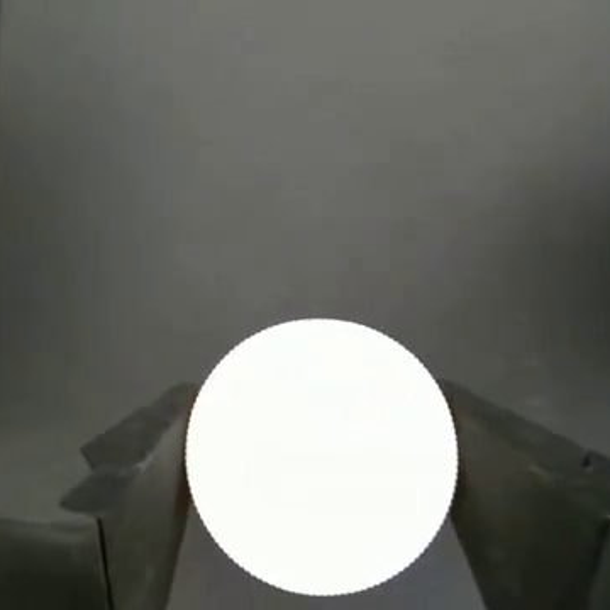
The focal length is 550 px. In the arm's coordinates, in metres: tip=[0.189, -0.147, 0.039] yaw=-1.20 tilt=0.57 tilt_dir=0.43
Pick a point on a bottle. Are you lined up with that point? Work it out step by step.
Bottle: at (321, 458)
Where the gripper would land: (309, 401)
Offset right in the image: about 0.000 m
Offset up in the image: about -0.010 m
Image right, in the arm's axes = (cos(yaw), sin(yaw)) = (cos(-1.20), sin(-1.20)) = (0.362, -0.932)
Image up, in the arm's axes = (-sin(yaw), cos(yaw)) = (0.932, 0.362)
Move = offset right * image right + offset up * image up = 0.000 * (0.362, -0.932) + (-0.010) * (0.932, 0.362) = (-0.009, -0.004) m
New position = tip + move = (0.189, -0.147) + (-0.009, -0.004) = (0.180, -0.151) m
Distance to move = sqrt((-0.009)^2 + (-0.004)^2) = 0.010 m
Lined up (within 0.02 m)? 0.010 < 0.02, so yes
